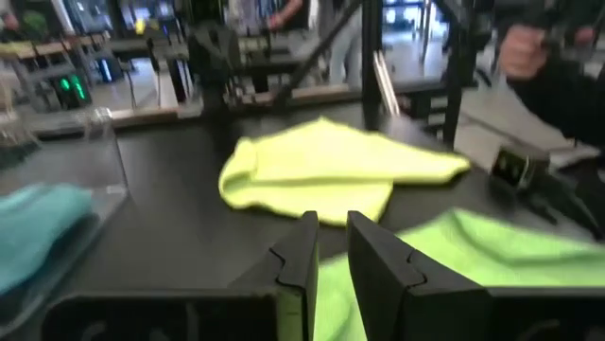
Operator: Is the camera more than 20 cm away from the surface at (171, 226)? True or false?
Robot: true
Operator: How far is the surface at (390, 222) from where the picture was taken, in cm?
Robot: 31.7 cm
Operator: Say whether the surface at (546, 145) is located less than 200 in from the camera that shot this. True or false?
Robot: true
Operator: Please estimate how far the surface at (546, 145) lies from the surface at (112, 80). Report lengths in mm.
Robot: 5233 mm
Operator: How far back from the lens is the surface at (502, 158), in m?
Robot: 0.352 m
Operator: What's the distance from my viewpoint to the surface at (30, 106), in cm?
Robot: 370.9 cm
